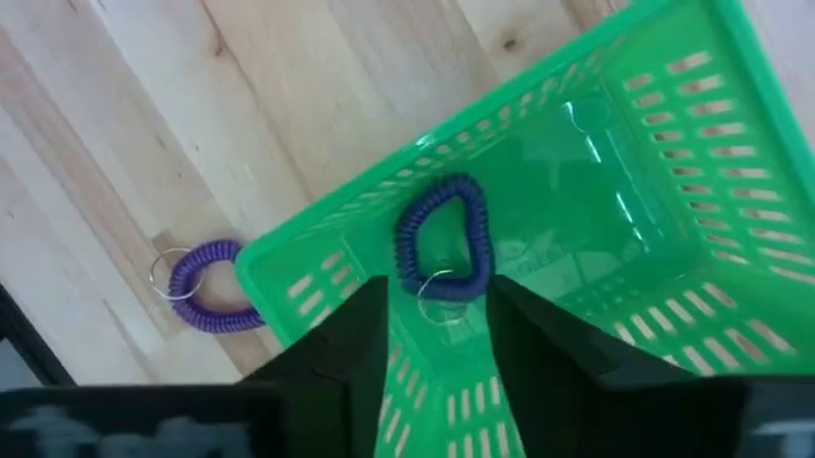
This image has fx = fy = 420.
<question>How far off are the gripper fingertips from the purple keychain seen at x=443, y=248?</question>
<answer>68 mm</answer>
